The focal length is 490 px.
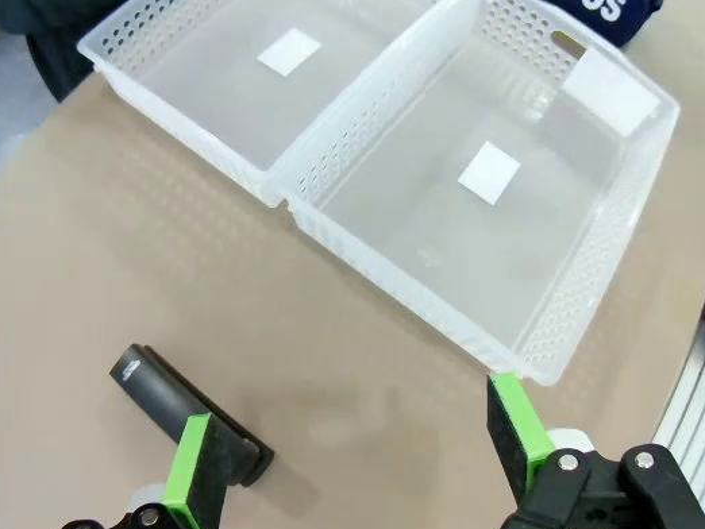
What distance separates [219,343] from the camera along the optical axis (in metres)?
0.34

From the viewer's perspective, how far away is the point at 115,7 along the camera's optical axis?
0.46 metres

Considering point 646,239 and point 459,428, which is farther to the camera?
point 646,239

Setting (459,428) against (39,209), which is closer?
(459,428)

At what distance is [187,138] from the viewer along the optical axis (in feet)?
1.10

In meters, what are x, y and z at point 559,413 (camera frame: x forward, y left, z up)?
(0.337, -0.157, -0.113)

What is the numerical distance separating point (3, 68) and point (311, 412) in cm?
189.8

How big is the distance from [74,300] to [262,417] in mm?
172

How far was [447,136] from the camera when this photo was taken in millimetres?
398

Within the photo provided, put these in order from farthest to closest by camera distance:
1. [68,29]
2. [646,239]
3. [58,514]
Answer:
[68,29] → [646,239] → [58,514]

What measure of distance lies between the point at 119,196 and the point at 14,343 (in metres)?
0.15

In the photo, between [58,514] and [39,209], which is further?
[39,209]

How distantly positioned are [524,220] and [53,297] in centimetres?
38.2

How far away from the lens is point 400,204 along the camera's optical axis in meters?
0.38

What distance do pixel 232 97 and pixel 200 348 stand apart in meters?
0.21

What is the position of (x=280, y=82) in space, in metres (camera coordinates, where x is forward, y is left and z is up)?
(0.404, 0.062, 0.158)

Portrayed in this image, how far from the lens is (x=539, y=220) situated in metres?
0.38

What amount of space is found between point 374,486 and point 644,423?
22.7 centimetres

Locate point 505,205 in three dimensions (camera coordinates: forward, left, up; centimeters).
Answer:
(38.2, -12.4, 4.7)

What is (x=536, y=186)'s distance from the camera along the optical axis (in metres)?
0.39

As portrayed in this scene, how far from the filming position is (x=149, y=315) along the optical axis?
13.32 inches

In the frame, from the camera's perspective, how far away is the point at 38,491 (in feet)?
0.95

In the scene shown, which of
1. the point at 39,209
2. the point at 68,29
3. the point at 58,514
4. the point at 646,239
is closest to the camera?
the point at 58,514
